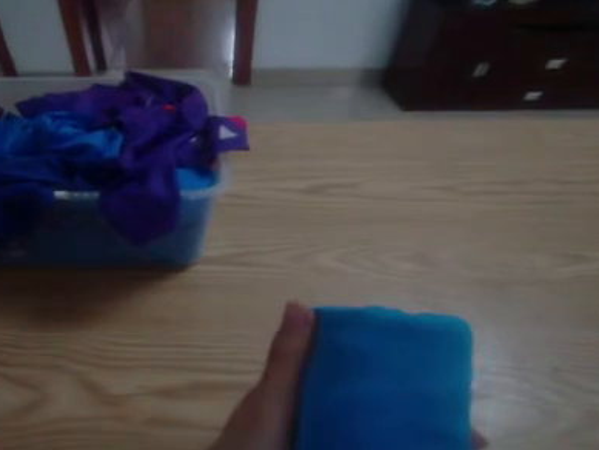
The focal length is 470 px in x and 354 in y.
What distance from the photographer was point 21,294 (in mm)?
398

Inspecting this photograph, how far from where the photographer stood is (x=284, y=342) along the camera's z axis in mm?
214

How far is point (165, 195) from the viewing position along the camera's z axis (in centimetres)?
34.1

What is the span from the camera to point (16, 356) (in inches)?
13.58

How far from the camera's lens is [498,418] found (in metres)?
0.377

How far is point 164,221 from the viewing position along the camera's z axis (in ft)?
1.129

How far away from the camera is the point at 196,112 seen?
1.623ft

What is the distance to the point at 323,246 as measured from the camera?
523 millimetres

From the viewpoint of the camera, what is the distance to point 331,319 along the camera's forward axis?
8.35 inches
